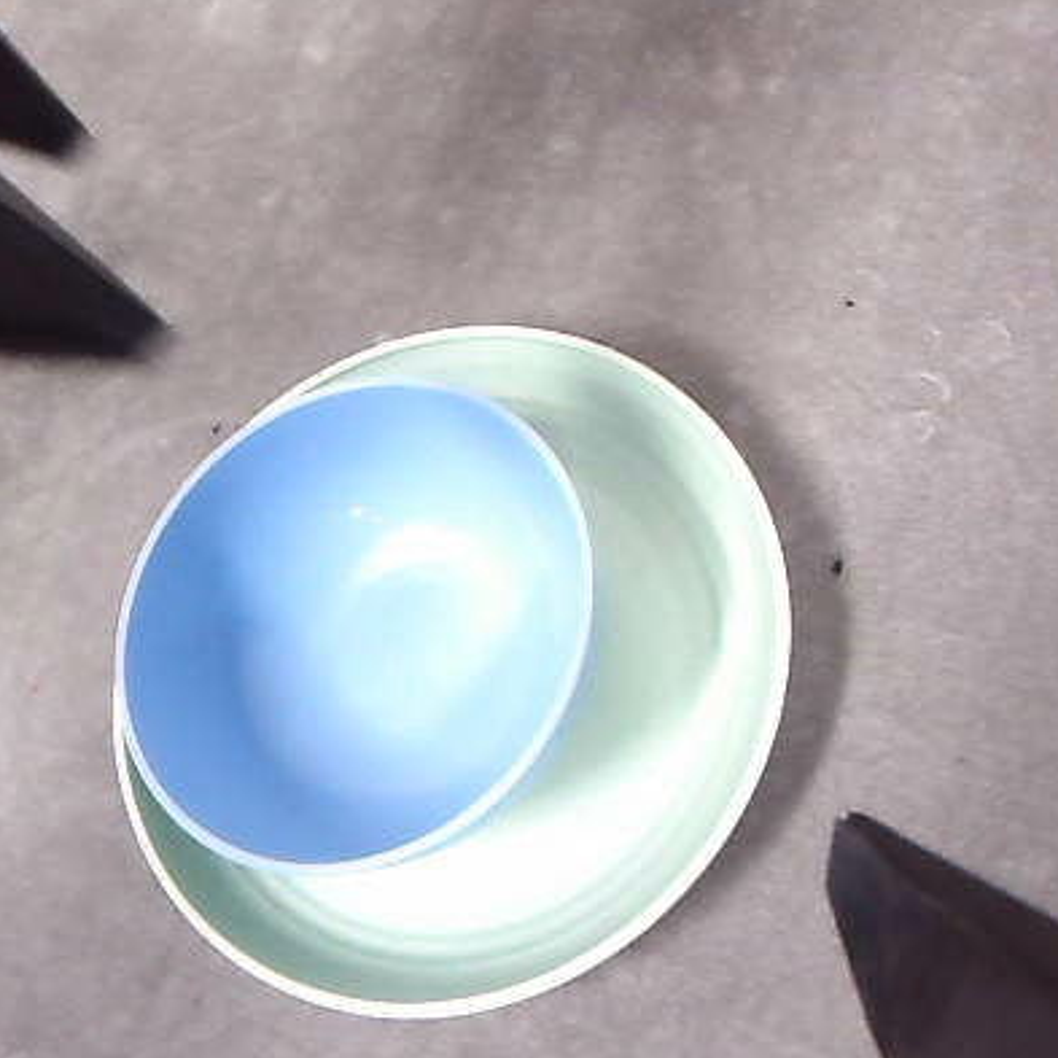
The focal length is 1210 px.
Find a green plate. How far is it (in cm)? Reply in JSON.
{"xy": [502, 916], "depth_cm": 32.5}
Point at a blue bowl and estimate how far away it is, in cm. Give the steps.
Pixel: (351, 647)
Edges: (355, 389), (355, 865)
Apparent size = 865 - 389 = 476 px
Actual size ~ 13.1 cm
Distance = focal length * actual size / apparent size = 1210 * 13.1 / 476 = 33.3 cm
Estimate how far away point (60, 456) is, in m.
0.454
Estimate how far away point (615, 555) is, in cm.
35.2
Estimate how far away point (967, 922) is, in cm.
9.6
